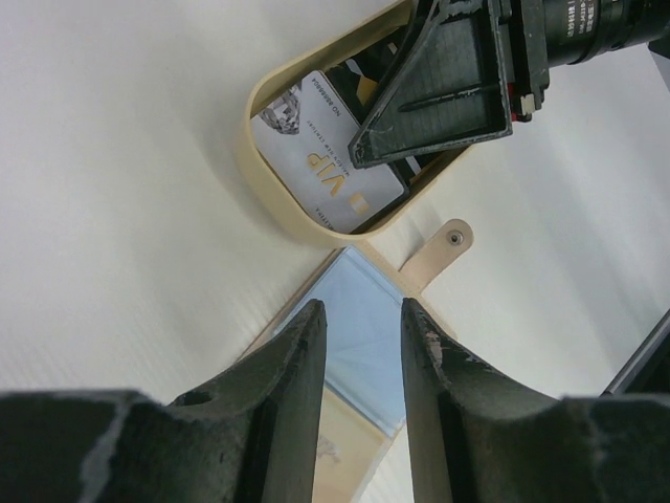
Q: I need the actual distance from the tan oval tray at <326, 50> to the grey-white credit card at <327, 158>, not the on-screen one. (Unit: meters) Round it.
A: Looks like 0.06 m.
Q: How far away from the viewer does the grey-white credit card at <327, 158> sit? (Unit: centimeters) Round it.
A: It's 26 cm away.
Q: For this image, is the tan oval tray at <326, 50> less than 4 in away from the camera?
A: No.
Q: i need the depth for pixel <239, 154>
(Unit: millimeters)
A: Roughly 255 mm from the viewpoint.
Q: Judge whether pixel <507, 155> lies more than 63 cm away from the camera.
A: No.
